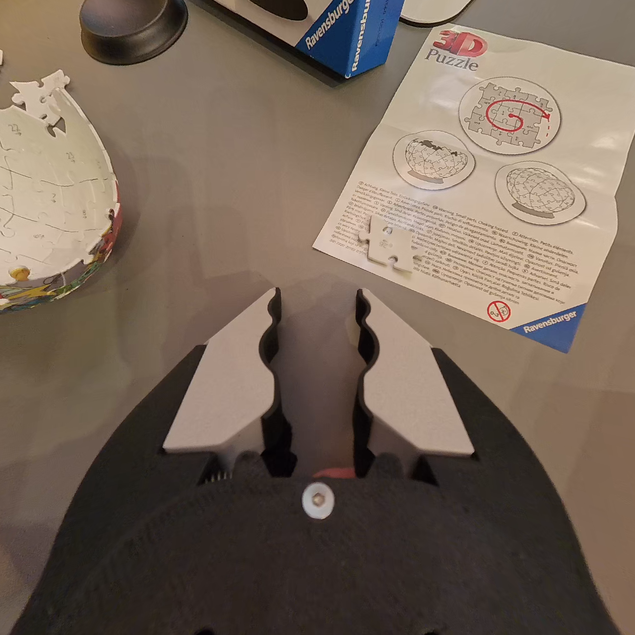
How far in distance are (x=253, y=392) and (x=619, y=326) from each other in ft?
0.62

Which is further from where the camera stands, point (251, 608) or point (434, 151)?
point (434, 151)

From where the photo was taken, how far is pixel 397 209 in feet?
0.55

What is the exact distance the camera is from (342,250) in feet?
0.54

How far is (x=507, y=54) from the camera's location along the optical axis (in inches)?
7.50

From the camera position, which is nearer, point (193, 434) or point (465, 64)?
point (193, 434)

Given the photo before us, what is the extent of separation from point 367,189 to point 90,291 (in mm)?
188

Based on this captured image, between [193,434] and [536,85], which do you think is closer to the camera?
[193,434]

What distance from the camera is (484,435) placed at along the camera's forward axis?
0.07m

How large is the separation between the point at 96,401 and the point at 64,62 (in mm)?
282

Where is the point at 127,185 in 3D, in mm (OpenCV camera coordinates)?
(-133, -93, 186)

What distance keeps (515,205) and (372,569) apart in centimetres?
19.5

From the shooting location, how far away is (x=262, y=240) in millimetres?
169

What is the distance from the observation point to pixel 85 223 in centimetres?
17.4

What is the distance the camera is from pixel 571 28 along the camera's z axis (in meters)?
0.19

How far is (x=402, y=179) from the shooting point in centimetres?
17.2

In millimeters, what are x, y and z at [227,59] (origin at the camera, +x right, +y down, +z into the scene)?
(-71, -203, 210)
